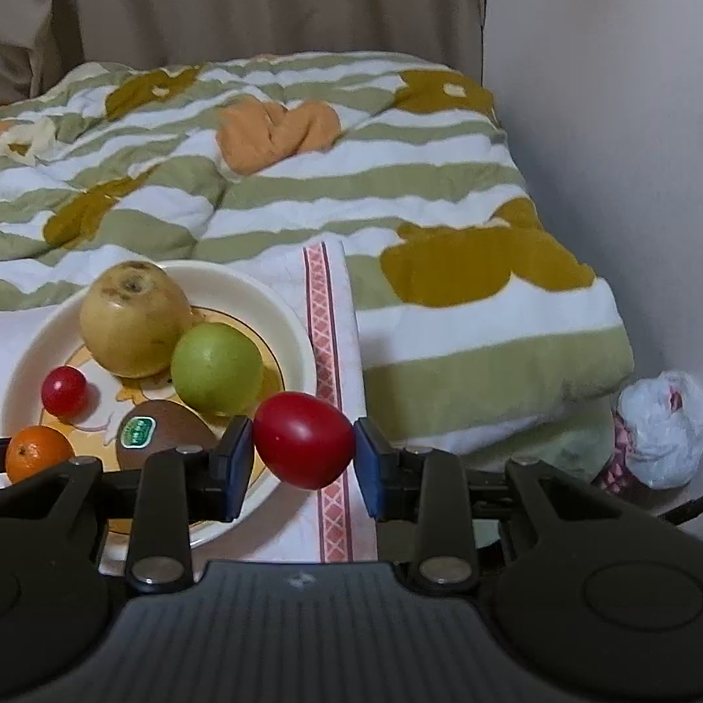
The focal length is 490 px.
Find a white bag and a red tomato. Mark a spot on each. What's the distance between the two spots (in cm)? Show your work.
White bag: at (663, 410), depth ≈ 50.6 cm
Red tomato: at (305, 440), depth ≈ 12.9 cm
Gap across the image ≈ 48.7 cm
Depth gap = 50.6 - 12.9 = 37.7 cm
Total distance = √(gap across the image² + depth gap²) = √(48.7² + 37.7²) = 61.6 cm
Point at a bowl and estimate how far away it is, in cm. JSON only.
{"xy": [225, 295], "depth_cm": 32.4}
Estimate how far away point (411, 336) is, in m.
0.458
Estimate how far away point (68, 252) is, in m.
0.690
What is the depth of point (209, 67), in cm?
105.6
